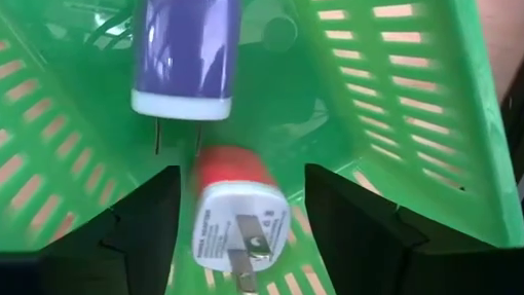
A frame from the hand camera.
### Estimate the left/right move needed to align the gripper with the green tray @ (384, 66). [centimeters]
I'd say 3.9 centimeters to the right.

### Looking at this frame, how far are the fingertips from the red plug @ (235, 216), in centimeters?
About 1.3 centimeters.

